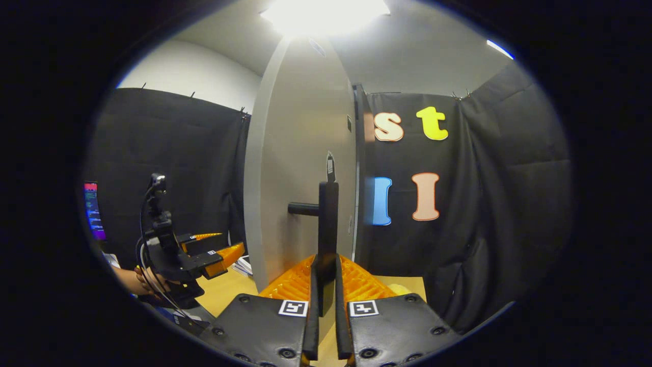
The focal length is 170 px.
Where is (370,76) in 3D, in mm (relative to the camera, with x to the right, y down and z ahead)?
(368, -1063, 1039)

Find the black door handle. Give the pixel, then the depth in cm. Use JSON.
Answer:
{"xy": [327, 224], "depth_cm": 11.8}

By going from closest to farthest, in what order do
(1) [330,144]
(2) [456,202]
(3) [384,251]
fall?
(1) [330,144], (2) [456,202], (3) [384,251]

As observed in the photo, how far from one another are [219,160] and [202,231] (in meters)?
0.688

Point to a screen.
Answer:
(92, 209)

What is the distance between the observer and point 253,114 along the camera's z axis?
0.334 ft

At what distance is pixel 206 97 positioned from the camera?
4.082 ft

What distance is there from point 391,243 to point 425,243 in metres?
0.193

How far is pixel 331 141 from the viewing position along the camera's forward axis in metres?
0.217

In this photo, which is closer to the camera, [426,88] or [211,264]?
[211,264]

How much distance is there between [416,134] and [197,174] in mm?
1672

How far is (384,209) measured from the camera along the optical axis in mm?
785

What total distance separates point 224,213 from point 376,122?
4.275ft

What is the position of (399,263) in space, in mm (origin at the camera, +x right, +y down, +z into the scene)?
(397, 479, 742)

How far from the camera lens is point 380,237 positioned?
791 mm

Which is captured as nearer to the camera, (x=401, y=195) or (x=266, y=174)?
(x=266, y=174)

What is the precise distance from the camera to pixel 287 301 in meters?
0.063

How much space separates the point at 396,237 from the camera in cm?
76.4

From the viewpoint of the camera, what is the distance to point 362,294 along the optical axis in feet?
0.253
